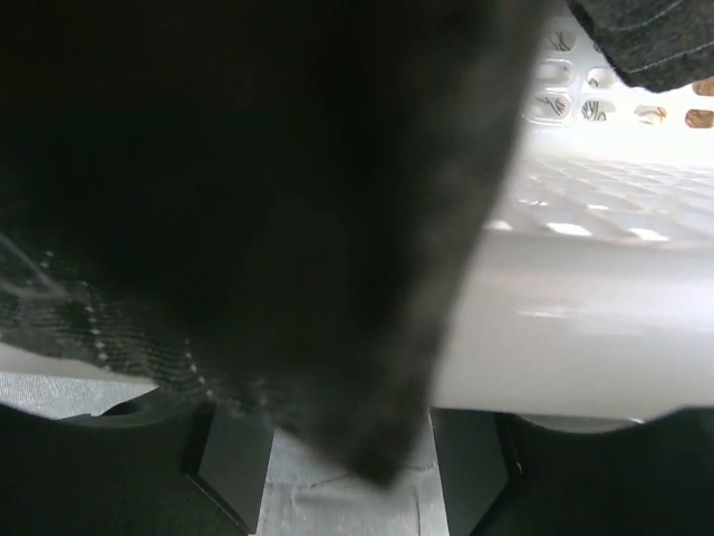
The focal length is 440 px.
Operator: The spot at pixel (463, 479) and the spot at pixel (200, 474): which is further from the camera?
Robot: the spot at pixel (463, 479)
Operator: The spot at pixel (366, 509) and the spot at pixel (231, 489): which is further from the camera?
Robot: the spot at pixel (366, 509)
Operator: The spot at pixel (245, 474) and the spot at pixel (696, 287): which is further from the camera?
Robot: the spot at pixel (245, 474)
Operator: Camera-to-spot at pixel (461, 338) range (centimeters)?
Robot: 6 cm
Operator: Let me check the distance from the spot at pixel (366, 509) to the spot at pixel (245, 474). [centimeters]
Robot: 9 cm
